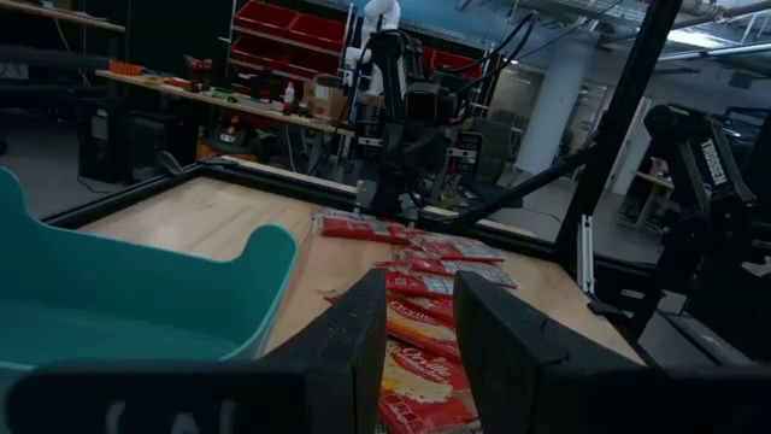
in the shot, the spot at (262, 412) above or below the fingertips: below
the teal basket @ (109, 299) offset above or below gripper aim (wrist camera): 12 cm down
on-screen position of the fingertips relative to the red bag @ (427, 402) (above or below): above
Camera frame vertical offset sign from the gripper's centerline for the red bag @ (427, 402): down
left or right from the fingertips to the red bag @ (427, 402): right
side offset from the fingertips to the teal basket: 24 cm left
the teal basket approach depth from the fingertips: 18 cm
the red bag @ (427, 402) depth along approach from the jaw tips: 12 cm
